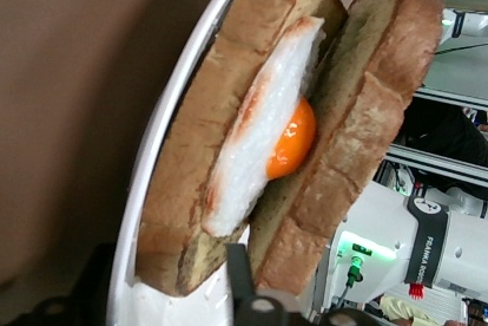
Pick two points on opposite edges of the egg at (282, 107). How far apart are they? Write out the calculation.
True span ~ 8.3 cm
Endpoints: (225, 235), (322, 21)
Apparent span = sqrt((322 - 225)**2 + (235 - 21)**2) = 235 px
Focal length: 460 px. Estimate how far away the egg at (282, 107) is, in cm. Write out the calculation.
Distance from the camera = focal length * true span / apparent span = 460 * 8.3 / 235 = 16.2 cm
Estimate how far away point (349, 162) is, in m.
0.150
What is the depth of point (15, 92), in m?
0.115
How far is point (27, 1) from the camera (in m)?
0.112
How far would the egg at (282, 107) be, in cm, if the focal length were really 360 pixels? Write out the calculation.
Distance from the camera = focal length * true span / apparent span = 360 * 8.3 / 235 = 12.7 cm
